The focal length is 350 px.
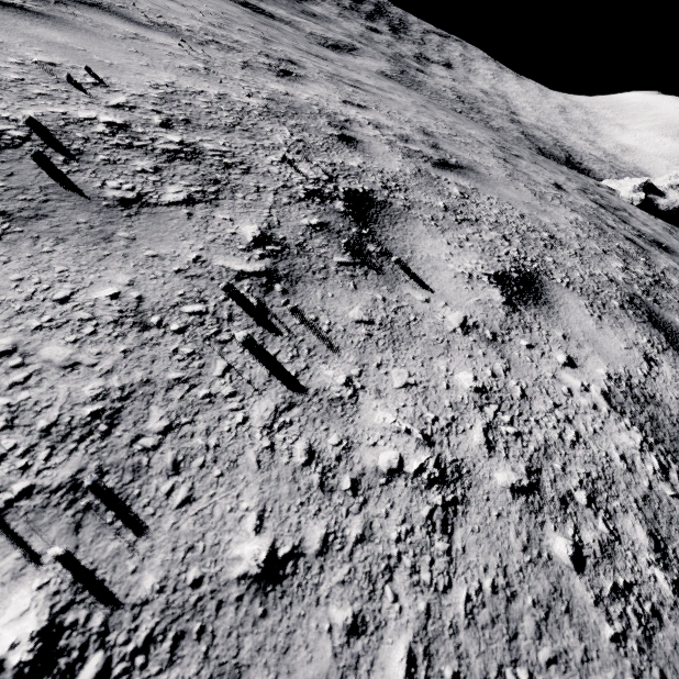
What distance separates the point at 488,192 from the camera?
11.5 feet

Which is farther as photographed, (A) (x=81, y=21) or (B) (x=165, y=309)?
(A) (x=81, y=21)

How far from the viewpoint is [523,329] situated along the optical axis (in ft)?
5.55

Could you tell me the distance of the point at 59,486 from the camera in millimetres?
646

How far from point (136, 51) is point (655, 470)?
421cm

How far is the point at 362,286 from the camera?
149cm

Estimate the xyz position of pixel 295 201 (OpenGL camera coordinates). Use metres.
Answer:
(-0.23, 0.72, -1.84)

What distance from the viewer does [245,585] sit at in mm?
633

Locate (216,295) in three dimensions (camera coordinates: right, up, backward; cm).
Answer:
(-40, 15, -115)

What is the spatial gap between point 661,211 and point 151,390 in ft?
54.1

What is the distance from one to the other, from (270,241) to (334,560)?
120 cm

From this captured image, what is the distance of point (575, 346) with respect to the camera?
174cm

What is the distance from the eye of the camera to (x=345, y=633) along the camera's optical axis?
0.63 metres

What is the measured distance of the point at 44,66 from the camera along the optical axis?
193 centimetres

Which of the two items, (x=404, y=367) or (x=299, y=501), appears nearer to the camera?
(x=299, y=501)

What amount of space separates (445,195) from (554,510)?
2.57 m

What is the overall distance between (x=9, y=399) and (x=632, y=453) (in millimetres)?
1851

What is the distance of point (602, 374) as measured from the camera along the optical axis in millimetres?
1629

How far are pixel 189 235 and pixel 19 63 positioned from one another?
1.64 metres

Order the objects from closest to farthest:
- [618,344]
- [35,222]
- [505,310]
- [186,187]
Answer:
[35,222]
[186,187]
[505,310]
[618,344]

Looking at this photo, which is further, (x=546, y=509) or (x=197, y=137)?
(x=197, y=137)

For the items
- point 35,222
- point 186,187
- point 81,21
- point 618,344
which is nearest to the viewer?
point 35,222

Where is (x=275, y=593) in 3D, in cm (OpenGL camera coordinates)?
(-12, -46, -64)
